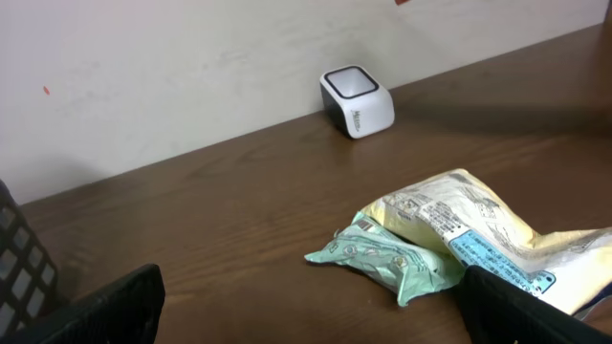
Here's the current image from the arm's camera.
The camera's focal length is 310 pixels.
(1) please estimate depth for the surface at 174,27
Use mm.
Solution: I'd say 481mm.
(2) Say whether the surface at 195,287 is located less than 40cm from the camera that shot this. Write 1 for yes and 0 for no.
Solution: 1
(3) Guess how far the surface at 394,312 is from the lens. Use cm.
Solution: 25.1cm from the camera.
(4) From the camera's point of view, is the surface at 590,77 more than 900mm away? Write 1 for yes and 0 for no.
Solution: 0
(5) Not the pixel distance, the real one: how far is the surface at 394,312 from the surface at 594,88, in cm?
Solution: Best guess: 54.2cm.
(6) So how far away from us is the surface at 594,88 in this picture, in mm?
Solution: It's roughly 508mm from the lens.
